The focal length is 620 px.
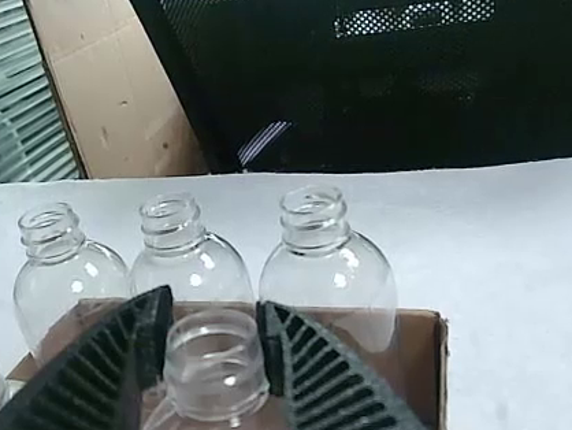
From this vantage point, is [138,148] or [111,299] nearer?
[111,299]

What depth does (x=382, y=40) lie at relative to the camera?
532mm

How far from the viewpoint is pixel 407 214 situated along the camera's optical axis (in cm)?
41.6

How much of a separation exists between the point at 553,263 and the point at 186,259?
9.02 inches

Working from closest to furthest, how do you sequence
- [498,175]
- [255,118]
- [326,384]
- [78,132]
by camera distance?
1. [326,384]
2. [498,175]
3. [255,118]
4. [78,132]

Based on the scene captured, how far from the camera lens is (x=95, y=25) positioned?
107.0 cm

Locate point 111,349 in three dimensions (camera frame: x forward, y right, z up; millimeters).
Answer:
(114, -33, -25)

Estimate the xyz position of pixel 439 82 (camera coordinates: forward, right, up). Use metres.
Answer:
(0.544, 0.131, 0.112)

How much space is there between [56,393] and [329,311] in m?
0.10

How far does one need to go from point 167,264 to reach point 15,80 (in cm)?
88.5

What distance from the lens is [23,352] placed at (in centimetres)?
31.8

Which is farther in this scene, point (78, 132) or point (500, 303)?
point (78, 132)

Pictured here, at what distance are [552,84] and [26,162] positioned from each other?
0.80 metres

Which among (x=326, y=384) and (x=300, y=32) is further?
(x=300, y=32)

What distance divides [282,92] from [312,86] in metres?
0.03

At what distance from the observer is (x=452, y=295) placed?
33.4cm

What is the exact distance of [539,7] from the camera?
483mm

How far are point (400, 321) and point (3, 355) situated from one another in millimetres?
216

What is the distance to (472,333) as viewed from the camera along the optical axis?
0.998 ft

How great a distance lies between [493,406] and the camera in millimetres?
264

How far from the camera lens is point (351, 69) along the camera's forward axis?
0.56 metres

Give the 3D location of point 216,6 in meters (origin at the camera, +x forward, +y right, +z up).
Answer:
(0.551, -0.061, 0.184)

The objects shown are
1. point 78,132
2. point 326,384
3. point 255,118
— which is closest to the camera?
point 326,384
